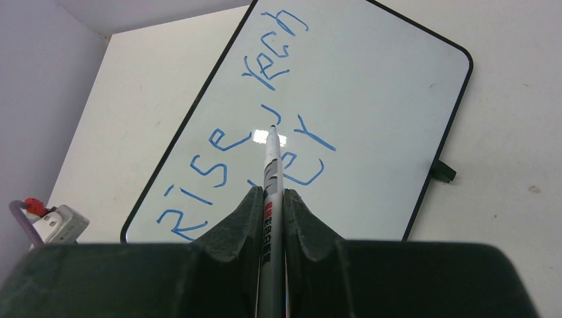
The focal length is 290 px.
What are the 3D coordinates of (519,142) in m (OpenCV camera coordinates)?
(0.296, -0.020, 0.350)

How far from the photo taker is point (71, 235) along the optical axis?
0.328 meters

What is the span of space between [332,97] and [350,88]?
0.027m

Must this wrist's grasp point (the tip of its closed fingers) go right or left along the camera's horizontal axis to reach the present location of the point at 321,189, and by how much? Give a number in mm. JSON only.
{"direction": "right", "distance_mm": 52}

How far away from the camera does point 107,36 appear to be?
841 millimetres

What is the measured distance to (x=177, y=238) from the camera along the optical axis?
314 mm

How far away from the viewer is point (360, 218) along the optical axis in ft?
1.106

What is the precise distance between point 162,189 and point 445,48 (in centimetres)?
40.4

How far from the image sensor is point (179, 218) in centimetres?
31.7

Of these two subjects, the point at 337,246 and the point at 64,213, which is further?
the point at 64,213

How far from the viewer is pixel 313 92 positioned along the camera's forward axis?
0.354 m

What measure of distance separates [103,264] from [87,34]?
1.007 meters

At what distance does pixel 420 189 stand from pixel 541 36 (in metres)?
0.269

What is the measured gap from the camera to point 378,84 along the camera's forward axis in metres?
0.364

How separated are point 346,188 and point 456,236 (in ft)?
0.479

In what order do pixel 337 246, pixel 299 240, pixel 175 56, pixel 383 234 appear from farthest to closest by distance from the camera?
pixel 175 56
pixel 383 234
pixel 299 240
pixel 337 246

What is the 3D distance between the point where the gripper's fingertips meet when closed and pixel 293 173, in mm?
189

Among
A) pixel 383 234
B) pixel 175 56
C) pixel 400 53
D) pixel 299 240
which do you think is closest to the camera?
pixel 299 240

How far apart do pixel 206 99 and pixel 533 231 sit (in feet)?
1.315

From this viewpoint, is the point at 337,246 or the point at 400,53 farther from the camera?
the point at 400,53

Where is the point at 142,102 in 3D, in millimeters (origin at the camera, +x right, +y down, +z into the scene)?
(-317, -131, 666)

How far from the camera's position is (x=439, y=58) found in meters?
0.379

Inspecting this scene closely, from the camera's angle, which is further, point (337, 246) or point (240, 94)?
point (240, 94)

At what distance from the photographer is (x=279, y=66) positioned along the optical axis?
35.5cm

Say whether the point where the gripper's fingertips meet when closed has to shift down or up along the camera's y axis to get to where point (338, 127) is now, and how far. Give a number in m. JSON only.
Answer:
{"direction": "up", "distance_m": 0.056}

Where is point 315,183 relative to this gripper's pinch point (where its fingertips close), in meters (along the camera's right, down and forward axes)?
(0.045, 0.011, 0.188)

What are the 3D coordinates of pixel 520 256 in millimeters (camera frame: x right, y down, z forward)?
(268, 109, 315)
